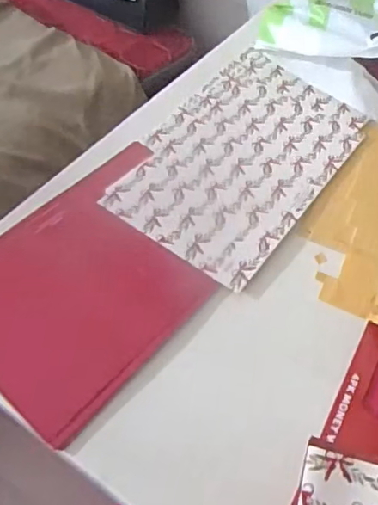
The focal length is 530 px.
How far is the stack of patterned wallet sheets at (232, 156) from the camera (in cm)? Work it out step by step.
Edge pixels: (299, 78), (169, 252)
Physical size ≈ 24.5 cm
Apparent size = √((299 - 169)² + (252 - 78)²) = 217 px
Depth = focal length · physical size / apparent size = 530 · 24.5 / 217 = 59.8 cm
